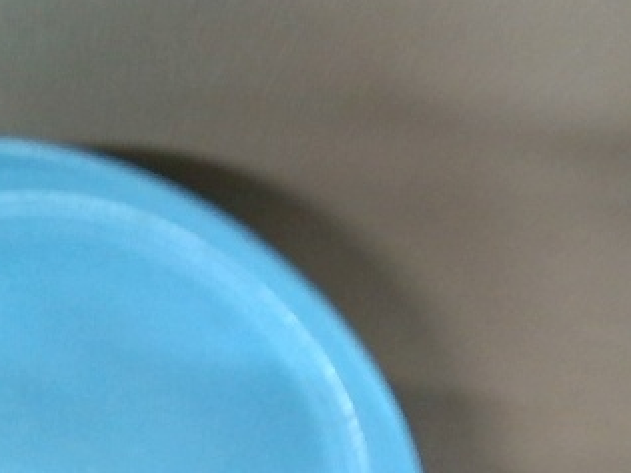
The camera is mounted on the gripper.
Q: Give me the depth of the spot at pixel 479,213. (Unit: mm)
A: 179 mm
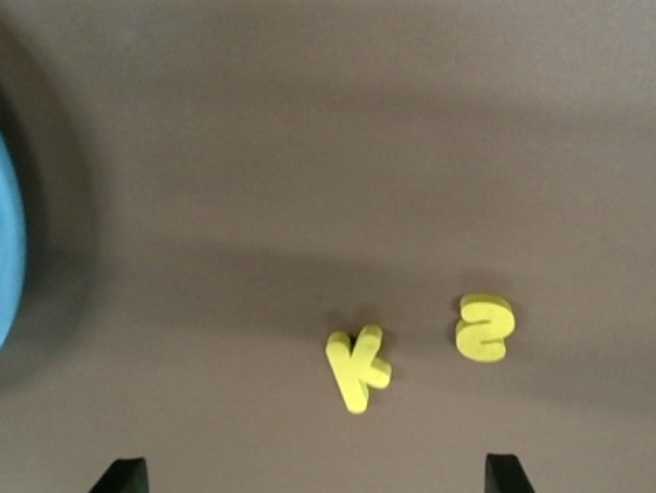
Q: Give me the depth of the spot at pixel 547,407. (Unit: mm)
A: 248 mm
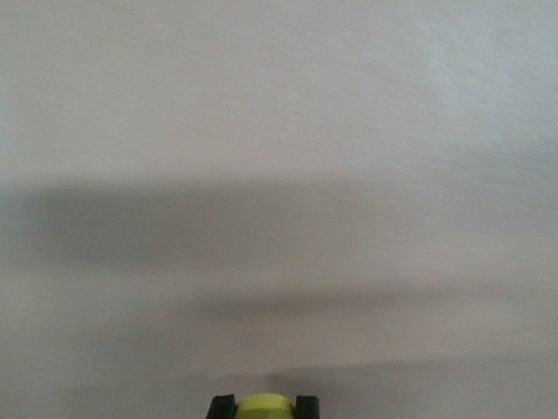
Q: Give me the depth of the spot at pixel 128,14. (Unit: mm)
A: 159 mm
